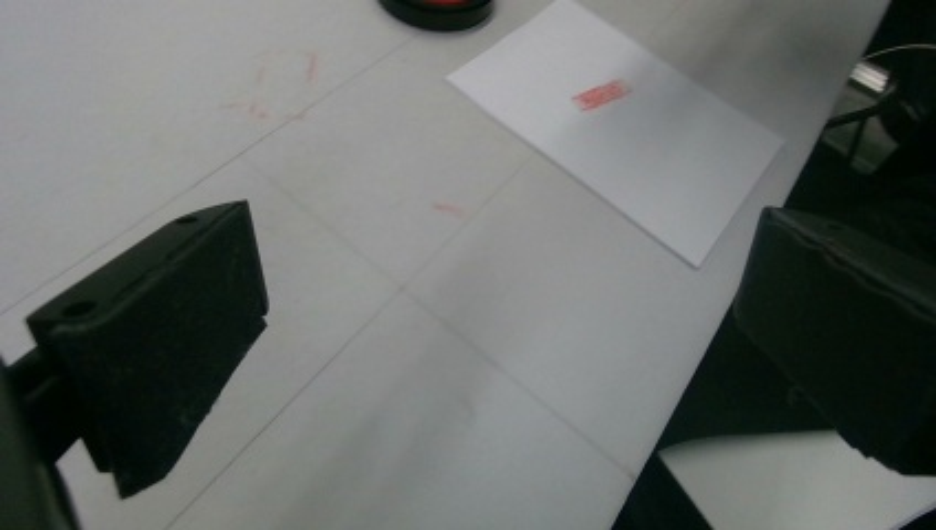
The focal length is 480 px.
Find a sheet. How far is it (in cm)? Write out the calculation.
Position in the image: (650, 166)
Edges: (511, 33), (738, 204)
Size in the image = √((738 - 511)² + (204 - 33)²) = 284 px
Physical size ≈ 14.8 cm
Depth = focal length × physical size / size in the image = 480 × 14.8 / 284 = 25.0 cm
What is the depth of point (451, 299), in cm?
18.6
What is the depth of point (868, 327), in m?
0.062
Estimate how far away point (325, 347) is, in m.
0.170
